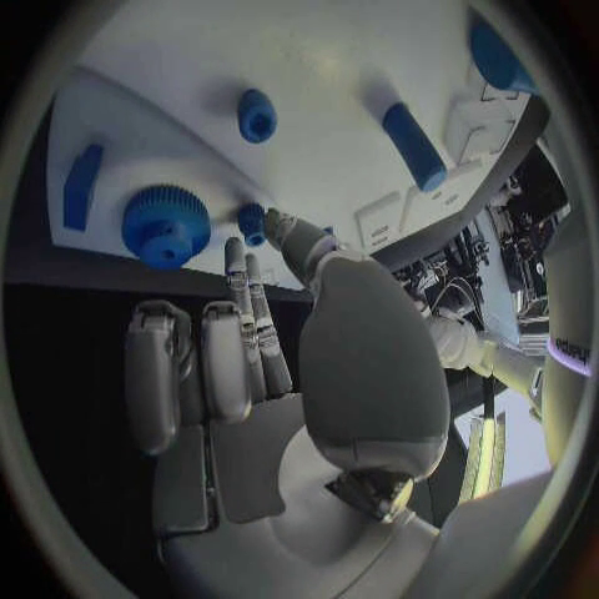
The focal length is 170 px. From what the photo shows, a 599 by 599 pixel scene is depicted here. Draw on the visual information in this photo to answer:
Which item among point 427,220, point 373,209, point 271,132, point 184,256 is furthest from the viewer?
point 427,220

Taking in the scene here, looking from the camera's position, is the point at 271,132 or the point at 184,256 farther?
the point at 184,256

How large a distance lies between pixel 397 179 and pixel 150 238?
19.6 cm

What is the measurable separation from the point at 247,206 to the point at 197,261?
8.1 centimetres

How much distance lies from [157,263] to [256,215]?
0.253 feet

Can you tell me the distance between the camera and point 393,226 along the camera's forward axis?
208 millimetres

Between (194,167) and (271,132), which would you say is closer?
(271,132)

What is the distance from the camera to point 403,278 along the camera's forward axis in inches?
55.77

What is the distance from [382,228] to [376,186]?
85 millimetres

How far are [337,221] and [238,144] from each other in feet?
0.429

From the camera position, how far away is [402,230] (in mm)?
230

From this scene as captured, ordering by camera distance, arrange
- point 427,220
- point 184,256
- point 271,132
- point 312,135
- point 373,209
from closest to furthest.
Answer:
point 271,132
point 312,135
point 184,256
point 373,209
point 427,220

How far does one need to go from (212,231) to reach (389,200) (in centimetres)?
17.4

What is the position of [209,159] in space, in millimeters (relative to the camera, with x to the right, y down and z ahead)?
(-46, -61, 72)

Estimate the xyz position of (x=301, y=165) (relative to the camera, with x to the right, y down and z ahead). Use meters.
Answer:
(0.004, -0.065, 0.090)

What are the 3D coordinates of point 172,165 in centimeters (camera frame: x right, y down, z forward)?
(-6.5, -5.7, 6.4)

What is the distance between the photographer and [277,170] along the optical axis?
0.088 meters

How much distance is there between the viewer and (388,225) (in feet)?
0.644

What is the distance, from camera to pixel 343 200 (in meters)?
0.139

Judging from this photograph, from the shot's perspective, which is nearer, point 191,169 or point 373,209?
point 191,169

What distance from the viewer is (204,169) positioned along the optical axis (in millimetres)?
76

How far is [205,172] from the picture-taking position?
78 mm

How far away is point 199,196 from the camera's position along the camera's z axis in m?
0.090
